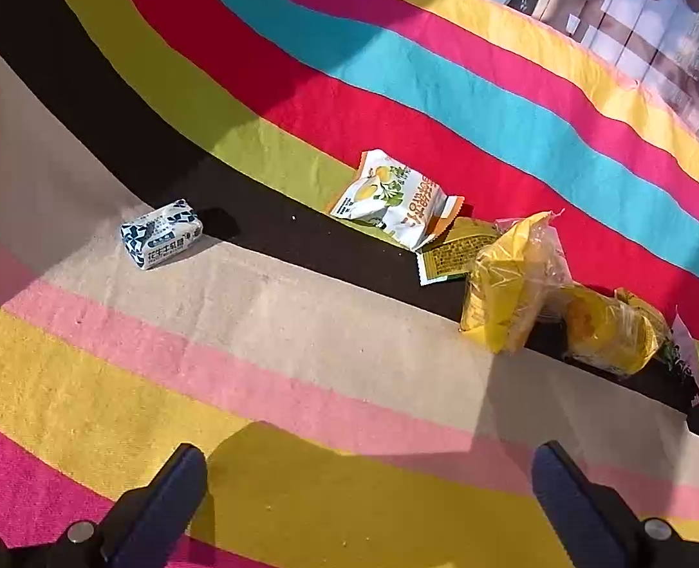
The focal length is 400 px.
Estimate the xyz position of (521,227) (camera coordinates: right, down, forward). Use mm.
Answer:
(74, -27, 162)

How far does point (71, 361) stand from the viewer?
123 millimetres

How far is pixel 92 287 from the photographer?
0.15 m

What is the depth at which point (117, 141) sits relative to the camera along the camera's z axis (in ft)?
0.56

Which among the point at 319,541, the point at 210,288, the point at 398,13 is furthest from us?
the point at 398,13

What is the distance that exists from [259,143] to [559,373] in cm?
21.3

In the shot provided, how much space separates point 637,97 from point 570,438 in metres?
0.34

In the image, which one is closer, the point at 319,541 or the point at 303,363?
the point at 319,541

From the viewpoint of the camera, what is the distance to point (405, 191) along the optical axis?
0.706 feet

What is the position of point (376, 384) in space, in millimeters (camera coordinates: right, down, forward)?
(10, 40, 154)

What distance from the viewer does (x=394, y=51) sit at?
26.8 cm

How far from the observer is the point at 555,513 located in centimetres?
8.2

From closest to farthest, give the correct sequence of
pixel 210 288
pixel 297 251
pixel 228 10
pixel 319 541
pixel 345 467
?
pixel 319 541 → pixel 345 467 → pixel 210 288 → pixel 297 251 → pixel 228 10

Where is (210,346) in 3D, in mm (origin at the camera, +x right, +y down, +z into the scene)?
(-54, 23, 147)

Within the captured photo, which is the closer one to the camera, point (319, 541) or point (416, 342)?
point (319, 541)

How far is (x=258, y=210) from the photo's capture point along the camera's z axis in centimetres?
20.9

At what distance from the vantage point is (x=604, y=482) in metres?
0.14

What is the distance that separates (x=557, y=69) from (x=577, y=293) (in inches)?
8.66

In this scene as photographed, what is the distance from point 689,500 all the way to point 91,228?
0.36 meters

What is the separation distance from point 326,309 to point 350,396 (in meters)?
0.04

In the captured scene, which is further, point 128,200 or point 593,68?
point 593,68

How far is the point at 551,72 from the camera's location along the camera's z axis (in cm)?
27.6

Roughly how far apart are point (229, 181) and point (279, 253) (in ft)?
0.18
